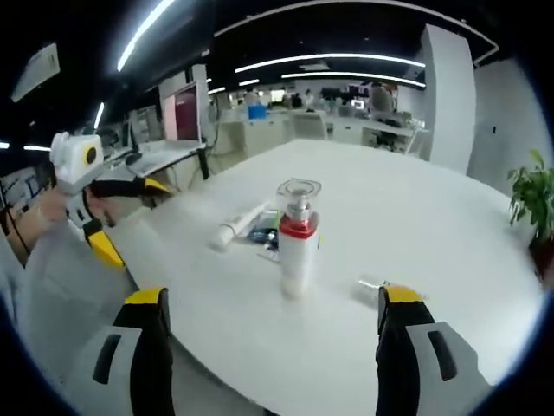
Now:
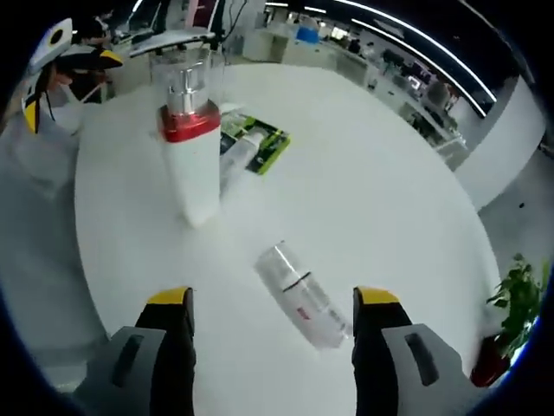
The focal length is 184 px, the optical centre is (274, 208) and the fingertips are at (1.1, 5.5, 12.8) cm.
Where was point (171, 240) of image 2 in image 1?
[285, 313]
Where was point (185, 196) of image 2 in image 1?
[305, 274]
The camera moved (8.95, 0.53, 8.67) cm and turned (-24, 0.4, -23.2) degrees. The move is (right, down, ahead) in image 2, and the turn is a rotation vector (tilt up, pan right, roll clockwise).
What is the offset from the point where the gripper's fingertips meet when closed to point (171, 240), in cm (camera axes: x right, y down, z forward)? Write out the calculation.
In image 1: (285, 313)
Lens distortion: too large to triangulate
Depth by eye ≈ 17.3 cm
Right of the camera ≈ -10.9 cm
Down from the camera ≈ 3.4 cm
From the fingertips = (right, down, depth) - fingertips = (-10.9, 3.4, 17.3) - (1.1, 5.5, 12.8) = (-12.0, -2.1, 4.5) cm
Would closing now pinch that exact spot? no
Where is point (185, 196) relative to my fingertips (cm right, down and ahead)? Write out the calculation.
In image 1: (305, 274)
Lens distortion: too large to triangulate
Depth by eye ≈ 13.5 cm
Right of the camera ≈ -7.1 cm
Down from the camera ≈ -1.0 cm
From the fingertips = (right, down, depth) - fingertips = (-7.1, -1.0, 13.5) - (1.1, 5.5, 12.8) = (-8.2, -6.5, 0.7) cm
Would closing now pinch that exact spot? no
